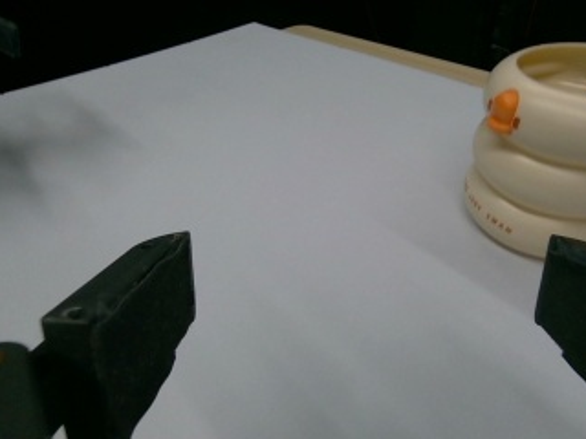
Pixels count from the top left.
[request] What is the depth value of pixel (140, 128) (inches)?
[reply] It's roughly 16.1 inches from the lens.
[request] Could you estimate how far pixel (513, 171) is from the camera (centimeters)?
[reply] Approximately 20.3 centimeters.
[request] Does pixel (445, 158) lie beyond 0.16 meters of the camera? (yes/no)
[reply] Yes.
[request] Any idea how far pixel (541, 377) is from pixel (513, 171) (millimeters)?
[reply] It's about 104 millimeters.
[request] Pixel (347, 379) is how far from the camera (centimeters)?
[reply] I'd estimate 18.6 centimeters.
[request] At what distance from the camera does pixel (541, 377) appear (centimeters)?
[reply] The camera is 17.3 centimeters from pixel (541, 377).
